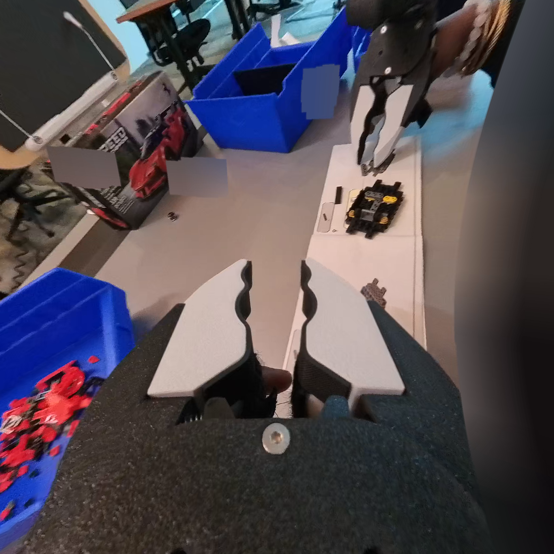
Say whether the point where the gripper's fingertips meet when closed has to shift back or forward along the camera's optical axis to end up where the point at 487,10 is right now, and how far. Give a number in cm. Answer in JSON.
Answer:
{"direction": "forward", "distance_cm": 10.9}

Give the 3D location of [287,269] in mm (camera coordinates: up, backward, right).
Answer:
(10, -301, 13)

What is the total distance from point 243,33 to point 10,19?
11.072 feet

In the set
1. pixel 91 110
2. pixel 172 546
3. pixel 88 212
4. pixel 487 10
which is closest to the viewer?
pixel 172 546

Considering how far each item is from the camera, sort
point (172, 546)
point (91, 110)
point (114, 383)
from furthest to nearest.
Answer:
point (91, 110)
point (114, 383)
point (172, 546)

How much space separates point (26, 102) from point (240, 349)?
1.851ft

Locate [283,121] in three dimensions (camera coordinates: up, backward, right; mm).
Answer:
(252, -377, 11)

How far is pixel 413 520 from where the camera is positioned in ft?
0.129

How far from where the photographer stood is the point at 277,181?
0.396m

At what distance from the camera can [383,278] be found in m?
0.256

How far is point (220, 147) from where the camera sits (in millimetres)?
512

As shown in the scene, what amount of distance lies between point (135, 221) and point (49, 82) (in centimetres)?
24.6

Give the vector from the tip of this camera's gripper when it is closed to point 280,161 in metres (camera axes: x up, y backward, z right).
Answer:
(0.202, -0.278, 0.006)

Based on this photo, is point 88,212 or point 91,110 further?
point 88,212

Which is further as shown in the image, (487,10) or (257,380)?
(487,10)

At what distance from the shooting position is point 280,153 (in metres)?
0.433

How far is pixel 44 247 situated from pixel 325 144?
263.8cm

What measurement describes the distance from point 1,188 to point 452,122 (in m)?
2.739

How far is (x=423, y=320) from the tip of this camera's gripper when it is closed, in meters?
0.170

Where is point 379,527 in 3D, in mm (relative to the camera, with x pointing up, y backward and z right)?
(-42, -38, 17)

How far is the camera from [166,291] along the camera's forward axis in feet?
1.137

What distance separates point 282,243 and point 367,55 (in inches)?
10.05

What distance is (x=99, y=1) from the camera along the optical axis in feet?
11.303

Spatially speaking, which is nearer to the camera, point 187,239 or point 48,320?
point 48,320

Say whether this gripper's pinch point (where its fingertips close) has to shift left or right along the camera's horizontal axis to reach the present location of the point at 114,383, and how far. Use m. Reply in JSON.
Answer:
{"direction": "left", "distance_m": 0.045}

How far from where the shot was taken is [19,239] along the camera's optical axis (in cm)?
222.7

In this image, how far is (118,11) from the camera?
3662mm
